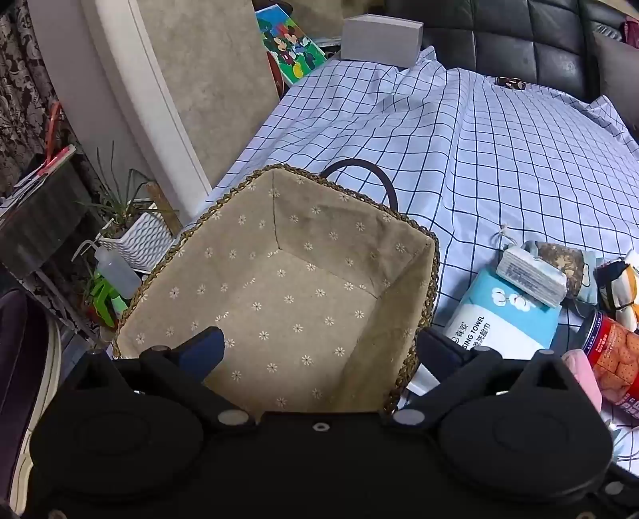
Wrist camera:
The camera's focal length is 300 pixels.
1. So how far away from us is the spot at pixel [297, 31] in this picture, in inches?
approx. 28.4 inches
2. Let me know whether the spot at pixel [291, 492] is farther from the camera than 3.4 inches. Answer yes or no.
no
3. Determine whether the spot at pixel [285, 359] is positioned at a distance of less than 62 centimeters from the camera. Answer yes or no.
yes
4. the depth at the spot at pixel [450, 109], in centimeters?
approx. 43.8 centimeters
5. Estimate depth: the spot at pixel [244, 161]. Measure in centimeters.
approx. 57.5 centimeters
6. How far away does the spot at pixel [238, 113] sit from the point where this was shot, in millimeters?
approx. 571 millimeters
